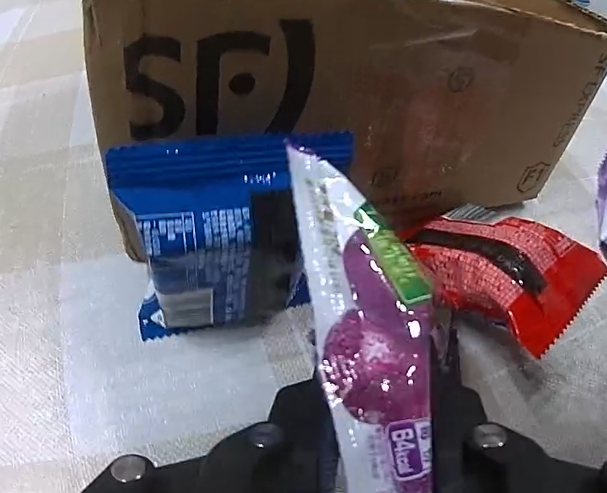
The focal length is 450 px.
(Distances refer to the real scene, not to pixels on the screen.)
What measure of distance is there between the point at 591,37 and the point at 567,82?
1.14 inches

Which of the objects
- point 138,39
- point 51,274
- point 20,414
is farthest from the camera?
point 51,274

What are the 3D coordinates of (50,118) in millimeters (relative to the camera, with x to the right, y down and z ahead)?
(-190, -91, 285)

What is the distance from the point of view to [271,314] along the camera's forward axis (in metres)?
0.206

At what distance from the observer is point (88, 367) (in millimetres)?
180

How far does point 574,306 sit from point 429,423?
140 millimetres

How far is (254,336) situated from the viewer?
20.1 cm

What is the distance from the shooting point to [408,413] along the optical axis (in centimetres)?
7.9

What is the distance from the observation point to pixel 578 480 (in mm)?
62

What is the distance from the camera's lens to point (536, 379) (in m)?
0.201

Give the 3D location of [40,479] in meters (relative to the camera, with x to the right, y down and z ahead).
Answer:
(-0.113, 0.093, 0.144)

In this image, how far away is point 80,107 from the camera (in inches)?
11.56

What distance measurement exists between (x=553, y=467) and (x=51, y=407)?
7.38 inches

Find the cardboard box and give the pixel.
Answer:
(318,81)

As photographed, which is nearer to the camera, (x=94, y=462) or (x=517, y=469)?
(x=517, y=469)

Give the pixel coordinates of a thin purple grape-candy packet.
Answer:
[373,352]

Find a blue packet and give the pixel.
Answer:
[216,242]

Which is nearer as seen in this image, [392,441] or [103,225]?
[392,441]

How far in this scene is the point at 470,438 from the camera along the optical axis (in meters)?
0.074

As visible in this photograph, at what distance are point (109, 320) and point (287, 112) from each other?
0.123 meters

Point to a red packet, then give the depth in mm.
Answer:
(501, 271), 187 mm
